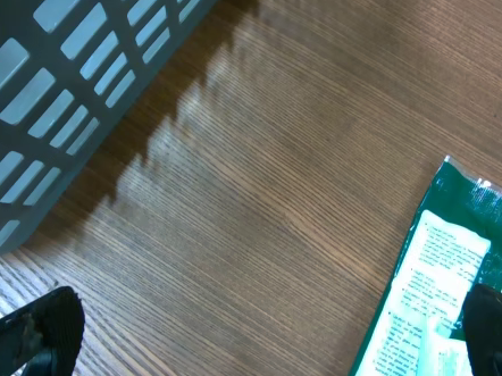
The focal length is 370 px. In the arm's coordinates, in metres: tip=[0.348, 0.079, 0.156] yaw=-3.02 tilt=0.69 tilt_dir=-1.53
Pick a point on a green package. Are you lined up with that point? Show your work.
Green package: at (483, 239)
Going straight down, the gripper lands at: (257, 278)
Gap right in the image ≈ 0.162 m
Gap up in the image ≈ 0.029 m
Image right, in the arm's axes = (cos(yaw), sin(yaw)) = (cos(-3.02), sin(-3.02)) = (-0.993, -0.121)
Image up, in the arm's axes = (-sin(yaw), cos(yaw)) = (0.121, -0.993)
Move = gap right * image right + gap up * image up = 0.162 * (-0.993, -0.121) + 0.029 * (0.121, -0.993) = (-0.157, -0.048) m
Goal = tip + move = (0.348, 0.079) + (-0.157, -0.048) = (0.191, 0.031) m
Length of the move = sqrt((-0.157)^2 + (-0.048)^2) = 0.164 m
Lined up (within 0.02 m)? 0.164 >= 0.02, so no
